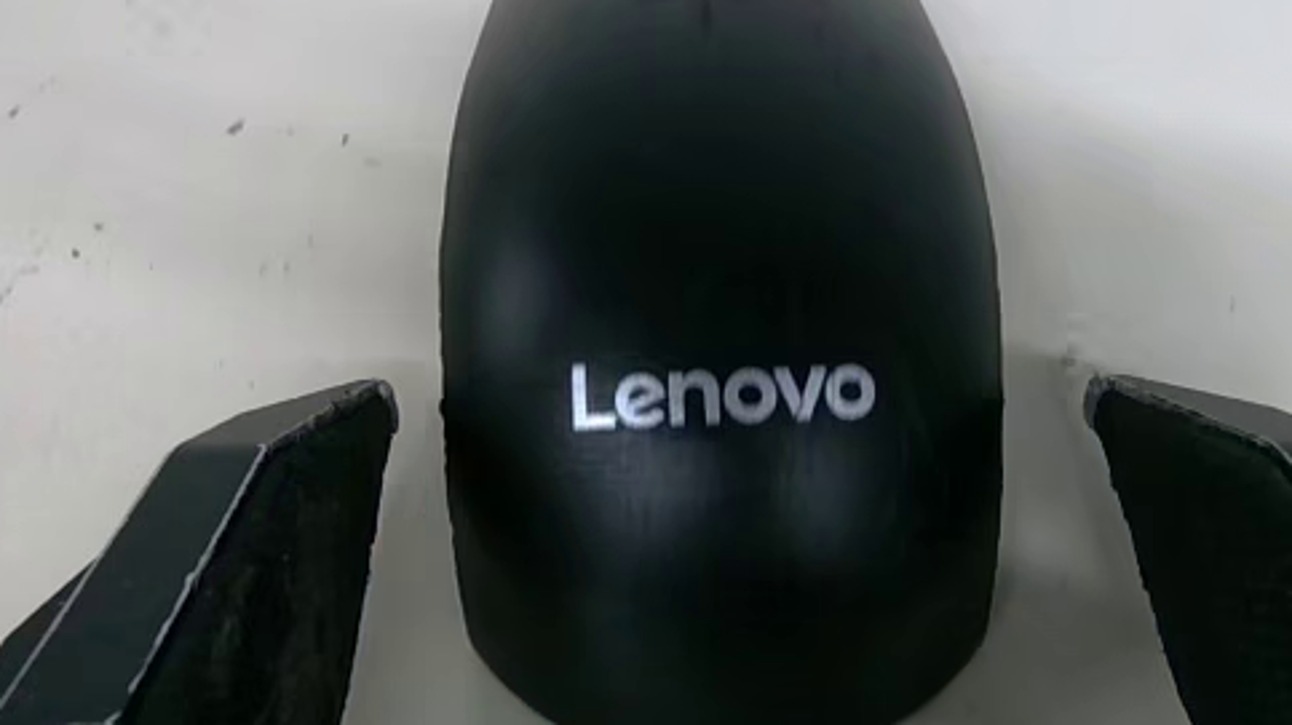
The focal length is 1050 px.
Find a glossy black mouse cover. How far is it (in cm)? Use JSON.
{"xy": [726, 327], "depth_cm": 8.8}
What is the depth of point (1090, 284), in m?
0.117
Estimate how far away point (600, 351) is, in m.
0.090
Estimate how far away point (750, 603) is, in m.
0.084
